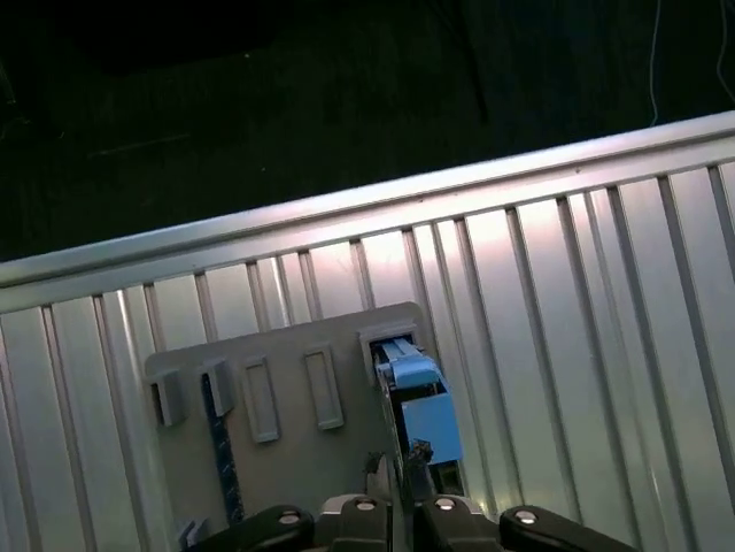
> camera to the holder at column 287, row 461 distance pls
32.7 centimetres
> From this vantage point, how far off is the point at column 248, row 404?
31.8 centimetres
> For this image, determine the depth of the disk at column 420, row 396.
19.0 centimetres
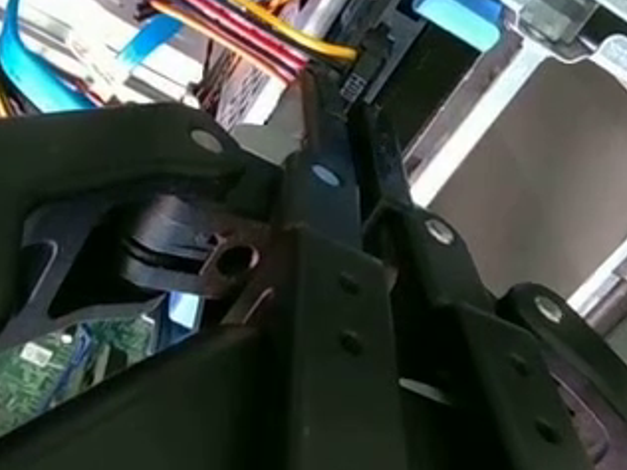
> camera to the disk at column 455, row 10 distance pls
14.2 centimetres
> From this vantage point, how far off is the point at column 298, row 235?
10.1 centimetres
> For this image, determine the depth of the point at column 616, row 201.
20.4 centimetres
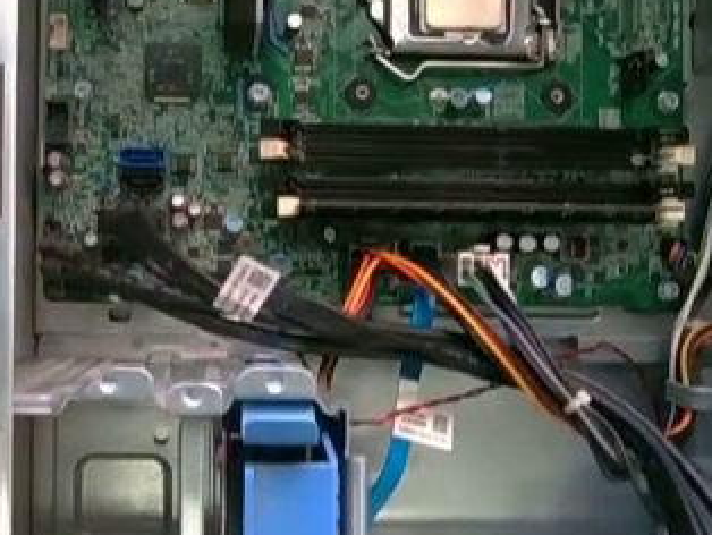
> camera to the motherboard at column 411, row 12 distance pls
34.2 centimetres
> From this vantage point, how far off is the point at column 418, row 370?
30.5 centimetres
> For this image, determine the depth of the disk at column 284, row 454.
20.1 centimetres
